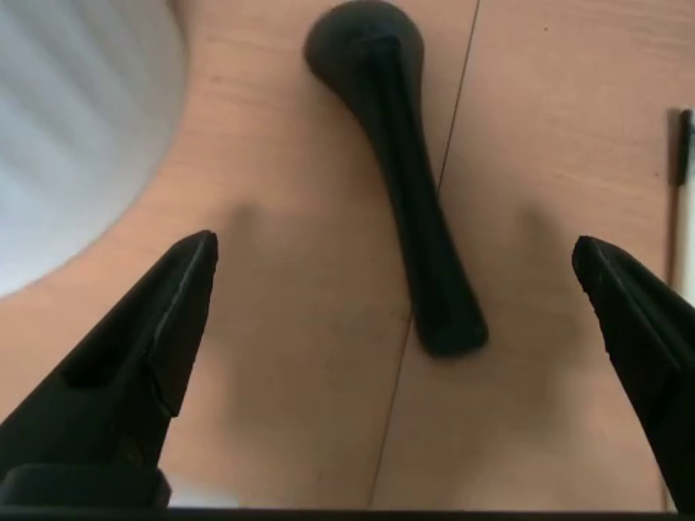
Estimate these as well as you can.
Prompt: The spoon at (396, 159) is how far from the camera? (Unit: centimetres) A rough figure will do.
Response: That's 18 cm.

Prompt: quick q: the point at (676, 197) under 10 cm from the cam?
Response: No

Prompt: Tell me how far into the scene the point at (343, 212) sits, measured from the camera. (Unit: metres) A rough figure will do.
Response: Approximately 0.19 m.

